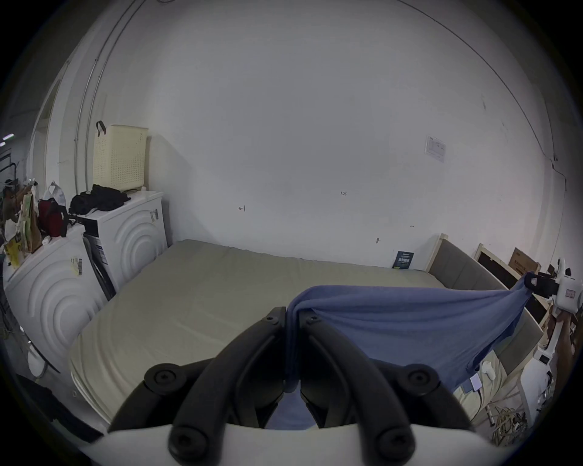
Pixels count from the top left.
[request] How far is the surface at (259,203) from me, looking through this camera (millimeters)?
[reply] 1119 millimeters
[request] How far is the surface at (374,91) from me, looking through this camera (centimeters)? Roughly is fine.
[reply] 79 centimeters
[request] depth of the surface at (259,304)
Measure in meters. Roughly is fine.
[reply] 0.72 meters
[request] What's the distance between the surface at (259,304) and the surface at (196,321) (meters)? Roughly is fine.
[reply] 0.28 meters
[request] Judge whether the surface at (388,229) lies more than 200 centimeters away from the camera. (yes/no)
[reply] no
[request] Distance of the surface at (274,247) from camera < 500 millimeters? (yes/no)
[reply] no
